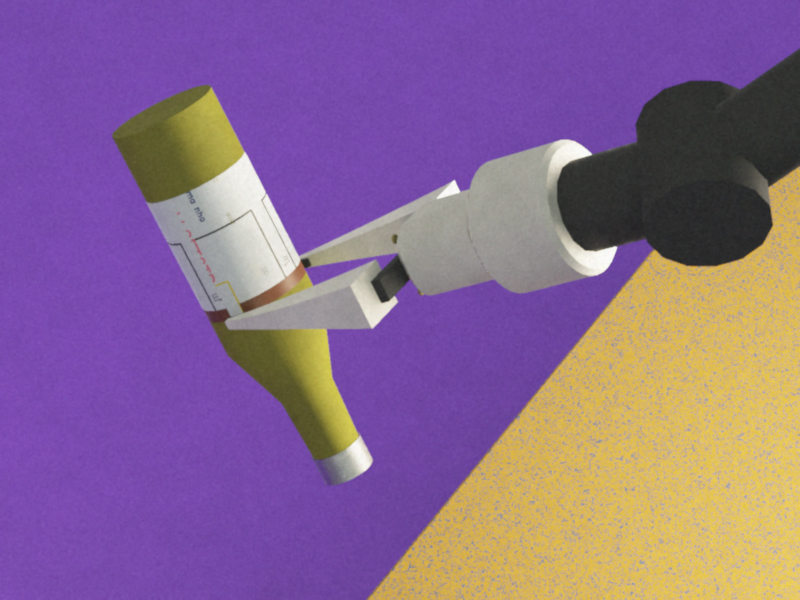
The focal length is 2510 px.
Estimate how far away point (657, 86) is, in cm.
289.8
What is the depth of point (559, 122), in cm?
285.8
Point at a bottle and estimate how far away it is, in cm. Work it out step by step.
Location: (239, 263)
Opposite edges: (157, 103), (350, 479)
Size in the image = √((350 − 157)² + (479 − 103)²) = 423 px
True size ≈ 23.5 cm
Depth = focal length × true size / size in the image = 2510 × 23.5 / 423 = 139.4 cm
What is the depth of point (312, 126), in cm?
285.1
